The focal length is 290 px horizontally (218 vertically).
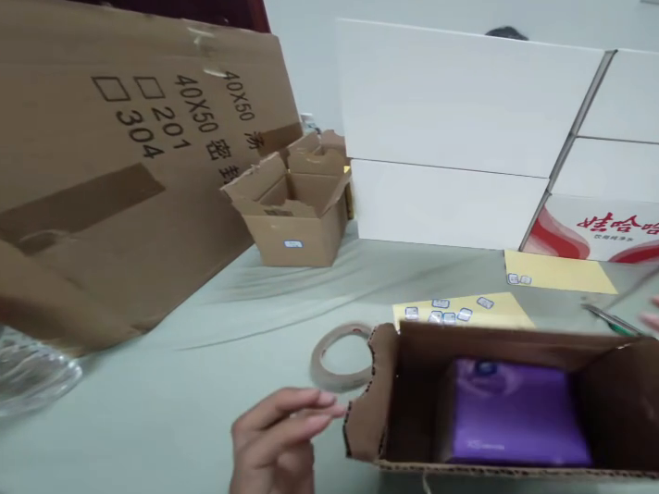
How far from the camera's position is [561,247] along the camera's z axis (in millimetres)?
478

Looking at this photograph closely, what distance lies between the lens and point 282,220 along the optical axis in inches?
20.12

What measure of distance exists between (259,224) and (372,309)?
9.59 inches

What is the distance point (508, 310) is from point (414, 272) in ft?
0.603

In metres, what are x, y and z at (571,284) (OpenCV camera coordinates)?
(0.432, 0.097, 0.428)

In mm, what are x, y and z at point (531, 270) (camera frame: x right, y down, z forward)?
(378, 63, 477)

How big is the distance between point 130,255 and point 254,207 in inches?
5.83

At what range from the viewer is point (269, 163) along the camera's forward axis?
0.585 metres

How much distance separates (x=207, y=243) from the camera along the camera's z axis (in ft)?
1.880

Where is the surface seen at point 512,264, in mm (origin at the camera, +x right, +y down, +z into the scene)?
(348, 49, 499)

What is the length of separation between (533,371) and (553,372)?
0.074 ft

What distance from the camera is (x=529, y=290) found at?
0.436 m

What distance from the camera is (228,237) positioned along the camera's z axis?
0.621 meters

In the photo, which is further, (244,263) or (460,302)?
(244,263)

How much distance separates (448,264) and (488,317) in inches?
6.35

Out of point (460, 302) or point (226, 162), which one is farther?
point (226, 162)

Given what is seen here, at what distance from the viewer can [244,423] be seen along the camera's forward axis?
0.651 feet

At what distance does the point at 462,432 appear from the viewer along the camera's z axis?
0.222 metres

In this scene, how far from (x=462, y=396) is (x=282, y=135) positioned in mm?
687

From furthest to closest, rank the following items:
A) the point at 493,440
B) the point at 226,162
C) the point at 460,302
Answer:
1. the point at 226,162
2. the point at 460,302
3. the point at 493,440

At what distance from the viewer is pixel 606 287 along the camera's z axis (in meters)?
0.402

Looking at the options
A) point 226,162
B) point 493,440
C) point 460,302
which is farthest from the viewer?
point 226,162
